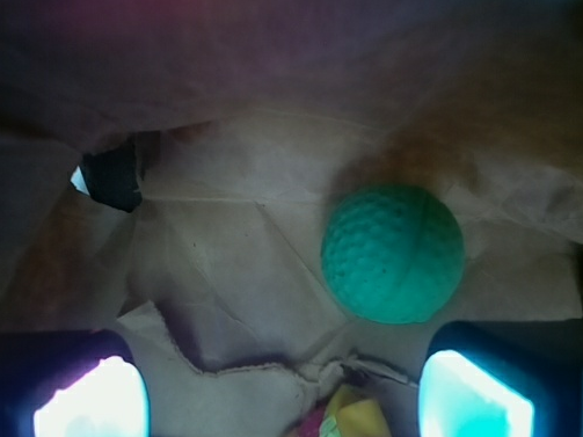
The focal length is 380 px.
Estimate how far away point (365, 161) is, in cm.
12.6
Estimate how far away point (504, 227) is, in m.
0.13
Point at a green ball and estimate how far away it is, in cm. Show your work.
Location: (393, 252)
Opposite edges: (321, 254), (464, 254)
Size in pixels = 464 - 321 = 143 px
Physical size ≈ 3.9 cm
Distance = focal length * physical size / size in pixels = 380 * 3.9 / 143 = 10.4 cm
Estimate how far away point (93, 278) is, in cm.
13.6
